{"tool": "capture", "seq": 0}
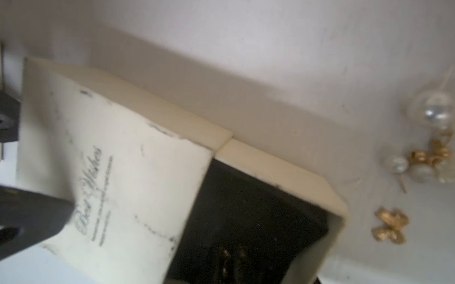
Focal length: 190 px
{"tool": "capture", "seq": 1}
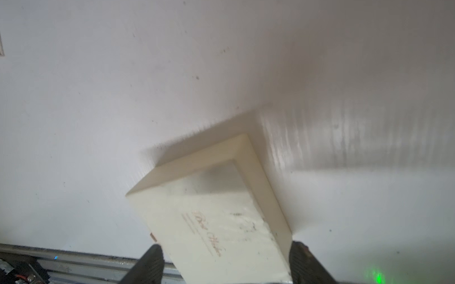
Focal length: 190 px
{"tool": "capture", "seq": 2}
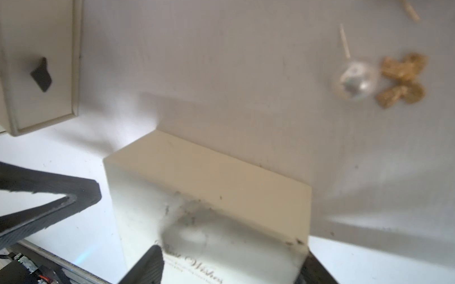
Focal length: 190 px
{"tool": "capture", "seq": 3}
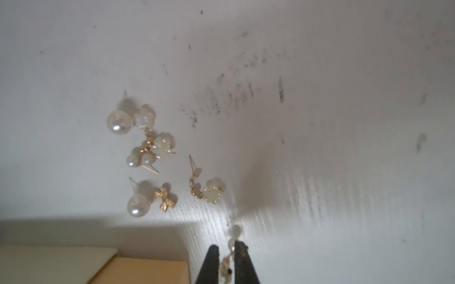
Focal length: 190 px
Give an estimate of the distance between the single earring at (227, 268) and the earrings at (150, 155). 3.3 inches.
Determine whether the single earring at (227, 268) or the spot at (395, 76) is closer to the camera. The spot at (395, 76).
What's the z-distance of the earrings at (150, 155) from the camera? 4.4 inches.
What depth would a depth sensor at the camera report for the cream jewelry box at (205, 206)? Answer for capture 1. 4.6 inches.
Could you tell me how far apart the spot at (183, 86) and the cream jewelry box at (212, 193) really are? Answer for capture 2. 2.0 inches.
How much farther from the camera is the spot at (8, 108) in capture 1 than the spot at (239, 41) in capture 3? 2.9 inches.
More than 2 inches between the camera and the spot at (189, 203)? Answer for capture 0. Yes.
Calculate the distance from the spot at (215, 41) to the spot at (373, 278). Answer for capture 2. 5.2 inches.
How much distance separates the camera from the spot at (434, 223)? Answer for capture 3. 4.4 inches.
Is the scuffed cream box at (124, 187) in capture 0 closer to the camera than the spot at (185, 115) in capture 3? Yes.
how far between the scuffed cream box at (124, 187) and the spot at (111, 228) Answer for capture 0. 0.7 inches.
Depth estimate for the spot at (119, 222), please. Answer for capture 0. 2.9 inches.
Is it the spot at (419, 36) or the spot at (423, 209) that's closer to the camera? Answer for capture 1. The spot at (419, 36).
